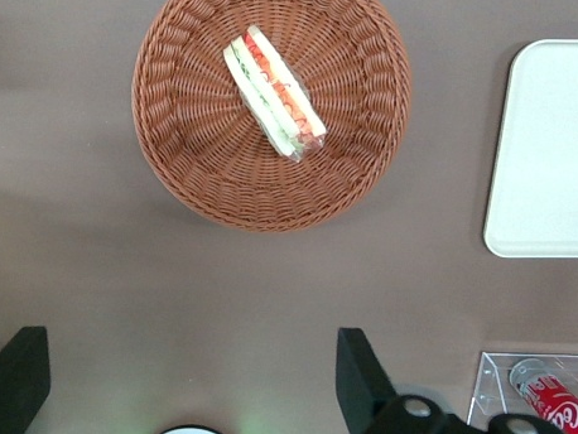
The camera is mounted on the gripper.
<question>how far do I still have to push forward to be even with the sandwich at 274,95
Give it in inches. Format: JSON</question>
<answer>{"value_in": 12.8}</answer>
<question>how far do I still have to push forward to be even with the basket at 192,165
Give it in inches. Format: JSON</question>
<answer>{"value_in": 16.3}</answer>
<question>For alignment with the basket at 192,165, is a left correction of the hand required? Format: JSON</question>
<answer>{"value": true}</answer>
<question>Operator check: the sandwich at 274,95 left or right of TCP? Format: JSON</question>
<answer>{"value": "right"}</answer>
